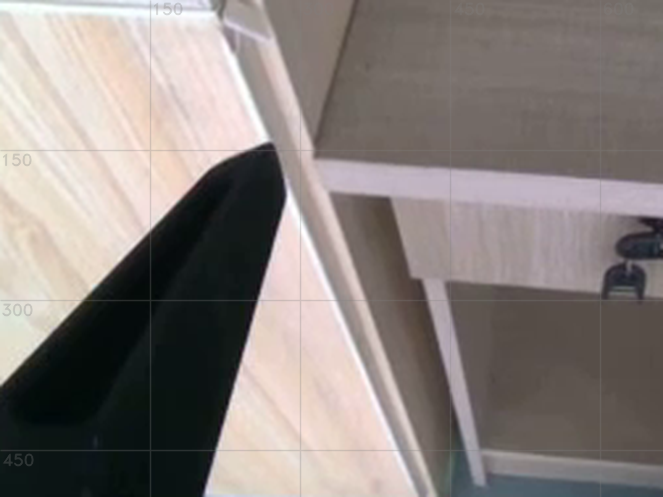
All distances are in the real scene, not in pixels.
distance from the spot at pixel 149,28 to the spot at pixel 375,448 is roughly 0.492 m
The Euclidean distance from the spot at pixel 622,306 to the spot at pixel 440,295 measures 0.452 m.
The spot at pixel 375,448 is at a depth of 0.759 m.
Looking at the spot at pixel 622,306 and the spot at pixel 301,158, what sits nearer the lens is the spot at pixel 301,158.
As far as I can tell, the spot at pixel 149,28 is 0.350 m from the camera.
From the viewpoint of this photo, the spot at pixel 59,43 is 0.370 m away.
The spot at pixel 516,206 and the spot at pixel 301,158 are 0.109 m apart.
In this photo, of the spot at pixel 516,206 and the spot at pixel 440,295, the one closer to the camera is the spot at pixel 516,206.
